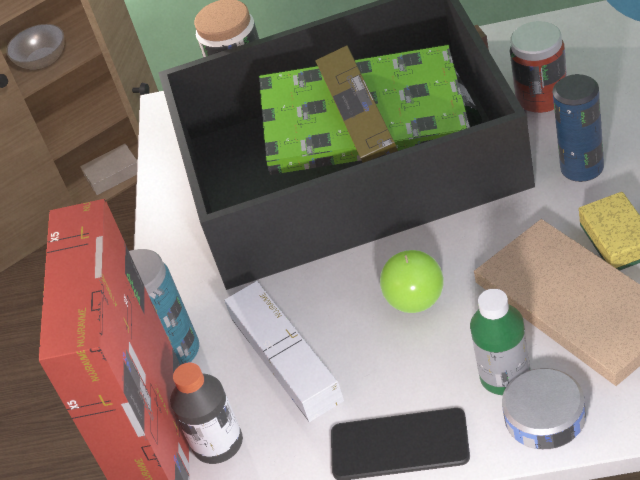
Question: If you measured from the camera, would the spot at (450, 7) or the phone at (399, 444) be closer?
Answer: The phone at (399, 444).

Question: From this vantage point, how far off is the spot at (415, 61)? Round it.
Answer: 1.7 m.

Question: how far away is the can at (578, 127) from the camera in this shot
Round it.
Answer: 1.6 m.

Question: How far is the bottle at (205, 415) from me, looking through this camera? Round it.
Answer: 1.4 m.

